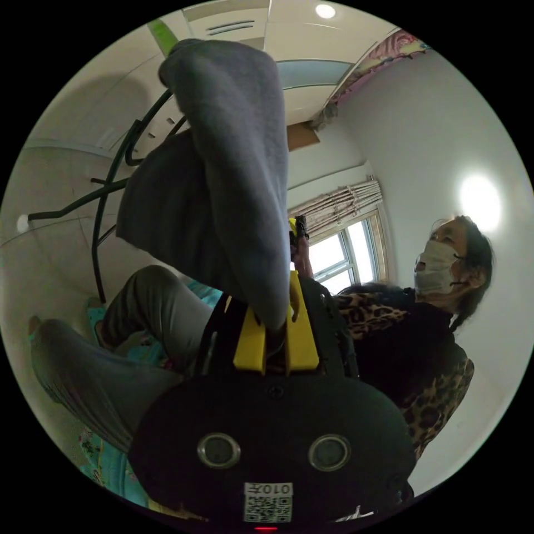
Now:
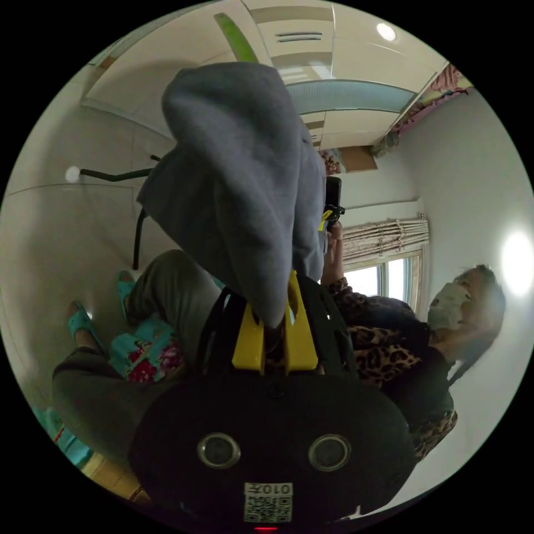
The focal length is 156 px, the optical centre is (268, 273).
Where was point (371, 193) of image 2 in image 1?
[317, 166]
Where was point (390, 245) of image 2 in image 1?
[346, 211]
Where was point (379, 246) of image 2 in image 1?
[336, 214]
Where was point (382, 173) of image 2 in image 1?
[325, 145]
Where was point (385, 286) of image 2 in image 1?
[350, 250]
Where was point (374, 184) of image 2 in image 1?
[319, 157]
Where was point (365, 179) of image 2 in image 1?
[309, 154]
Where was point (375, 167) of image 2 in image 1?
[317, 140]
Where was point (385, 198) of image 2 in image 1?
[332, 168]
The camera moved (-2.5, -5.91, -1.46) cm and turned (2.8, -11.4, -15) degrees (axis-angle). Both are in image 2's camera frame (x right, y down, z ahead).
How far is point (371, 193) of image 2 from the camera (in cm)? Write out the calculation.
In image 1: (317, 166)
Lens distortion: too large to triangulate
Depth by eye ≈ 222.2 cm
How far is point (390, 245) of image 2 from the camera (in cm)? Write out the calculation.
In image 1: (346, 211)
Lens distortion: too large to triangulate
Depth by eye ≈ 215.9 cm
